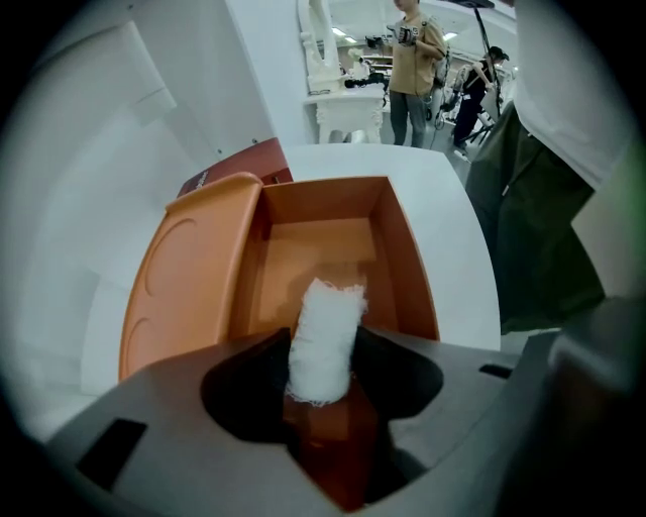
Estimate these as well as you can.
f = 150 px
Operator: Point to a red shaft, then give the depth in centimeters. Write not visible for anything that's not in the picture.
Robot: not visible
Operator: I'd like to know which is nearer the camera: the point at column 354, row 123 or the box located at column 410, row 272. Write not visible for anything that's not in the picture.
Robot: The box located at column 410, row 272
Operator: distance camera the white gauze-like roll
Write not visible for anything that's not in the picture.
Robot: 8.9 cm
Operator: Where along the depth axis is the point at column 238, row 160, counting from the camera?
Robot: 25.0 cm
